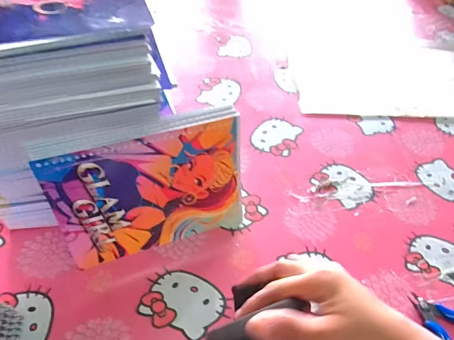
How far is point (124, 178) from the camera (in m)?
0.392
